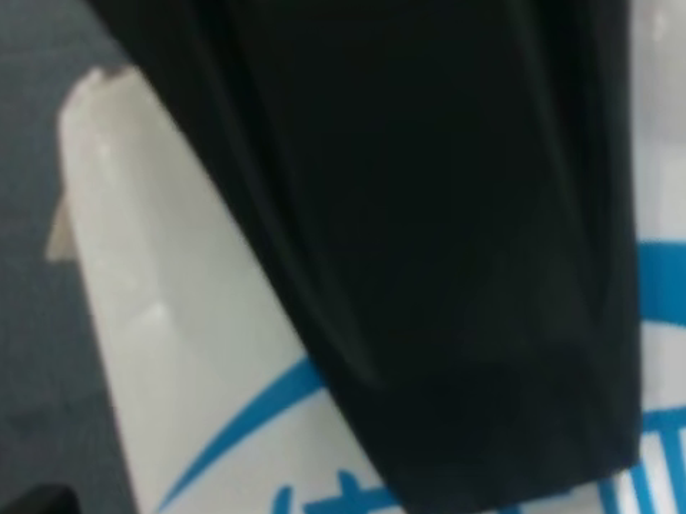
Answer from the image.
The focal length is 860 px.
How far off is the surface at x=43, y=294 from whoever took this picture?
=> About 40.1 centimetres
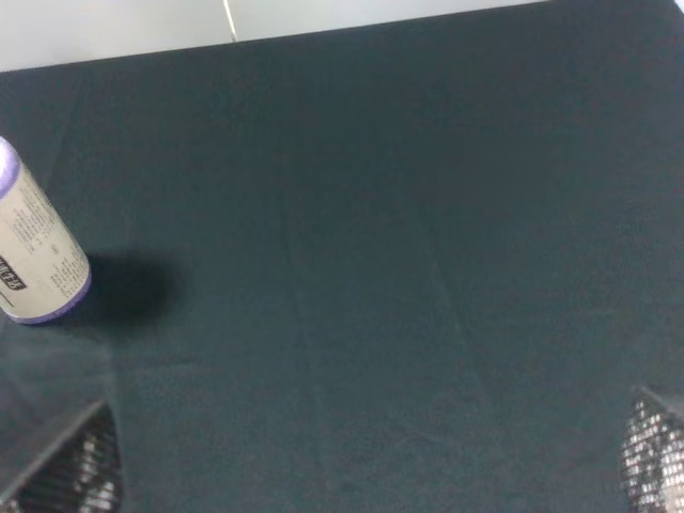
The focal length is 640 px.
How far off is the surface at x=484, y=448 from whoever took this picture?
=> About 37.0 centimetres
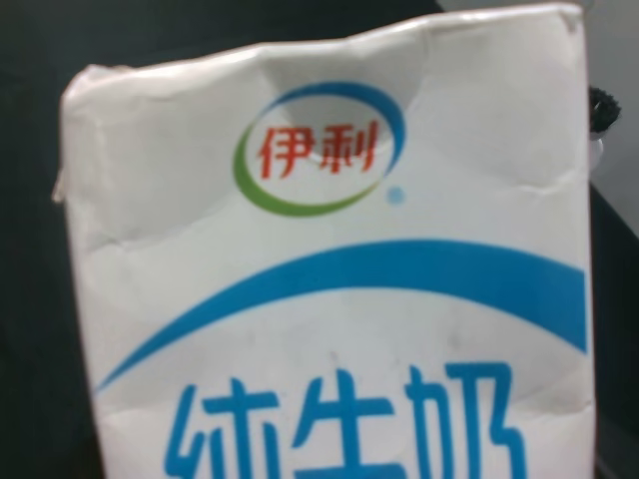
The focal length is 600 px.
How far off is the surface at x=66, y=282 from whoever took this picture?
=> About 38.3 centimetres
